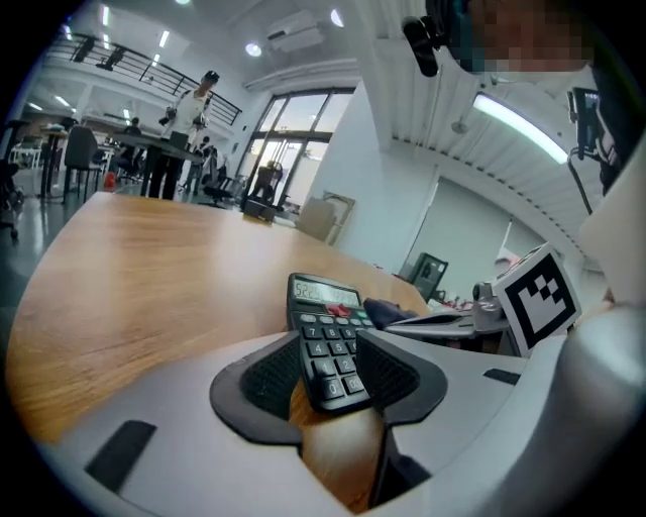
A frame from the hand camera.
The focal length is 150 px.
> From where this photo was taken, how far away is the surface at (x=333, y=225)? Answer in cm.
Its depth is about 276 cm.
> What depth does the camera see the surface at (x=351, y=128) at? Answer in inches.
The camera is 105 in from the surface at (x=351, y=128).
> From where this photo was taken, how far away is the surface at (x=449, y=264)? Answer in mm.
It's about 2383 mm away.
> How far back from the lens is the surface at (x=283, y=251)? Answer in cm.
43 cm from the camera.
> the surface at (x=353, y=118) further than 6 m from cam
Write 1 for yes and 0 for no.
0
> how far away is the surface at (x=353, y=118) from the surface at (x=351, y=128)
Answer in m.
0.29 m
